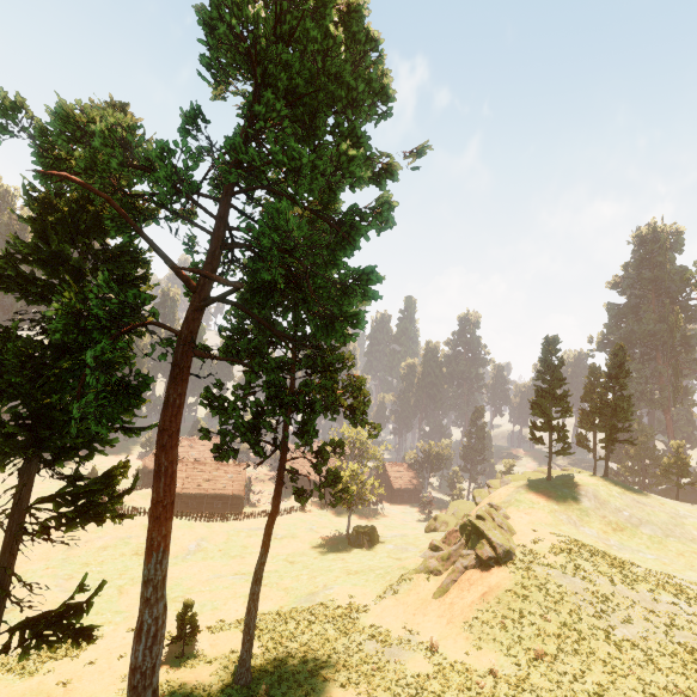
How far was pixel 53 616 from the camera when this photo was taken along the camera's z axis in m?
18.0

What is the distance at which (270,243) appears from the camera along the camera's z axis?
40.8 feet

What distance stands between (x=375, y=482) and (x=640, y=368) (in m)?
65.0

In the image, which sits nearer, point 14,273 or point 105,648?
point 14,273

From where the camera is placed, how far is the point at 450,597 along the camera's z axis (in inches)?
1122

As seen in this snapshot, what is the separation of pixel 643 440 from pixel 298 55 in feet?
265

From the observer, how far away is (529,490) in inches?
1579

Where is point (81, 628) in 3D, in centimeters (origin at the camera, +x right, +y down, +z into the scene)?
(-1239, 1301, 1781)

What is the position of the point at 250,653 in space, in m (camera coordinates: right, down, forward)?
(-6.00, 18.65, 23.34)

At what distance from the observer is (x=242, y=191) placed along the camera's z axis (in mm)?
16917

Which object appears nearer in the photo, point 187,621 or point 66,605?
point 66,605

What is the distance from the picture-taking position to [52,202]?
724 inches

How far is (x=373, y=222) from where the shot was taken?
1397 cm

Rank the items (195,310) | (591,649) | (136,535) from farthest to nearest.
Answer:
(136,535) > (591,649) > (195,310)

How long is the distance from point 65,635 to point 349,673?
15921mm

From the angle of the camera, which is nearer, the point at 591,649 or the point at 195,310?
the point at 195,310

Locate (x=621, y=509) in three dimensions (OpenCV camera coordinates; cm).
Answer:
(2709, 1607, 3774)

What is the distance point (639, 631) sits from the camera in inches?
869

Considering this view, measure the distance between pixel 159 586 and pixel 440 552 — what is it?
28.5 meters

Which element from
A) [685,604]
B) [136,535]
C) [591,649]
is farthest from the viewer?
[136,535]

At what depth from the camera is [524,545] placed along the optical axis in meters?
29.7

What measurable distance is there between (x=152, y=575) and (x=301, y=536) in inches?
1750

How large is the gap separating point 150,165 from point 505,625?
31.9 metres
